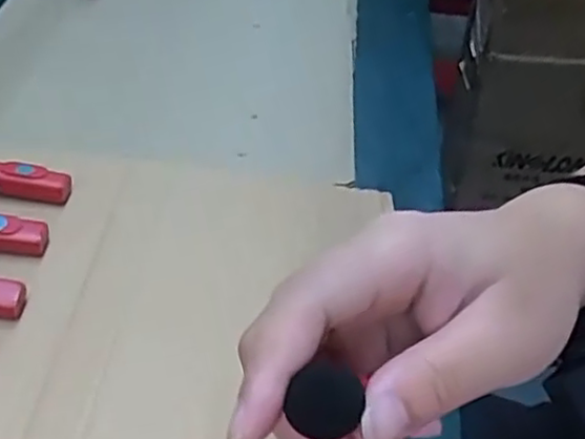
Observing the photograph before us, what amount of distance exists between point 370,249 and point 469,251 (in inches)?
1.25

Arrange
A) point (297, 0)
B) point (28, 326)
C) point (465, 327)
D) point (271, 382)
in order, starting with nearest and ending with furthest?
1. point (271, 382)
2. point (465, 327)
3. point (28, 326)
4. point (297, 0)

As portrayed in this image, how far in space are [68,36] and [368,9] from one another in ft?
0.900

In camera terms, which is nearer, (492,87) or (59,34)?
(59,34)

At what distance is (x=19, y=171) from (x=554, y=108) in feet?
3.223

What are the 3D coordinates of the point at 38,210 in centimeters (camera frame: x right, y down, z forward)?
(-12.9, -0.5, 36.0)

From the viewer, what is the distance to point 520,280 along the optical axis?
21.7cm

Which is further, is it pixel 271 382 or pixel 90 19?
pixel 90 19

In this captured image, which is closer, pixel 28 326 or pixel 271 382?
pixel 271 382

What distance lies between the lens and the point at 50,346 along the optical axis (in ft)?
1.020

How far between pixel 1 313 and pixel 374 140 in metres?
0.321

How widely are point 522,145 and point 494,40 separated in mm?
231

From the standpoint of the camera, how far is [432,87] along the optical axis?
607 mm

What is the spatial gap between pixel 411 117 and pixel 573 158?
0.718 m

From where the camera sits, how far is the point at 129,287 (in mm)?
341

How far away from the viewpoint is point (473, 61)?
1.151m

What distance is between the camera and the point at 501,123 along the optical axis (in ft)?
3.862

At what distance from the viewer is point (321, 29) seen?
2.325 ft

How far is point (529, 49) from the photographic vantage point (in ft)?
3.391

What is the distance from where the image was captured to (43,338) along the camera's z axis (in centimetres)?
31.4

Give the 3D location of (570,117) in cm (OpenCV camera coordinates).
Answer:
(44.3, -16.3, 116.2)

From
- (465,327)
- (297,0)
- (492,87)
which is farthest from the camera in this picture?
(492,87)

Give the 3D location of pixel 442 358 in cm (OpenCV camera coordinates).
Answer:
(4.2, 3.9, 20.1)
